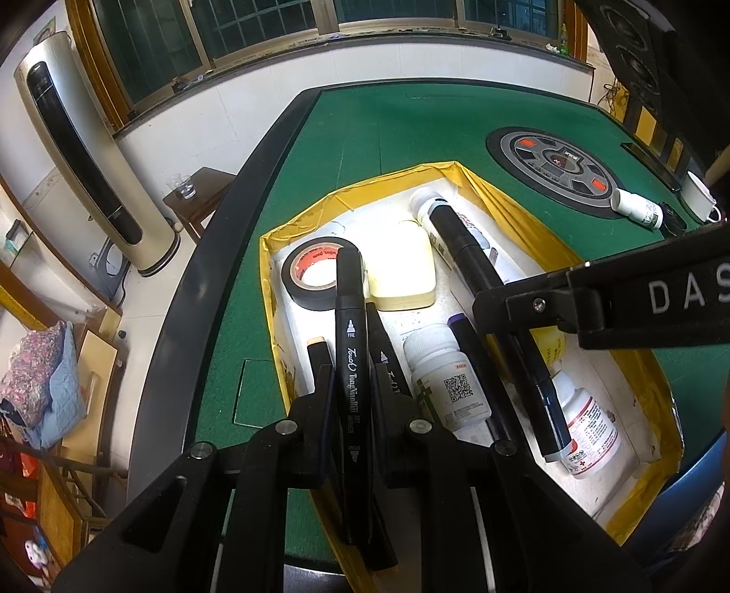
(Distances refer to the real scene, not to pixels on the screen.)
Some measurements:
How long would a straight line from the spot at pixel (157, 106) to the spot at pixel (128, 329) be? Roughly is fine. Say it as you would aloud.
forty-eight inches
Let me know the depth of the spot at pixel (581, 366). Roughly is fine. Say it as you would aloud.
five inches
Compute the depth of the spot at pixel (157, 106) in camera coordinates. Roughly is fine. Say it as you would aloud.
thirty-seven inches
